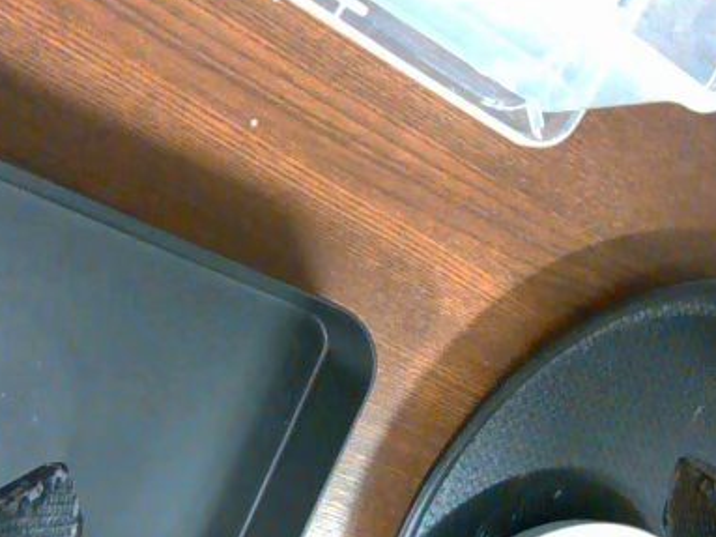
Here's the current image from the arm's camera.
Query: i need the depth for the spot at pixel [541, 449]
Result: 30.2 centimeters.
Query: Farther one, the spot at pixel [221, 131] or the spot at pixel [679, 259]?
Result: The spot at pixel [679, 259].
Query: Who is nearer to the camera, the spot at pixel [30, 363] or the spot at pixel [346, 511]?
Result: The spot at pixel [30, 363].
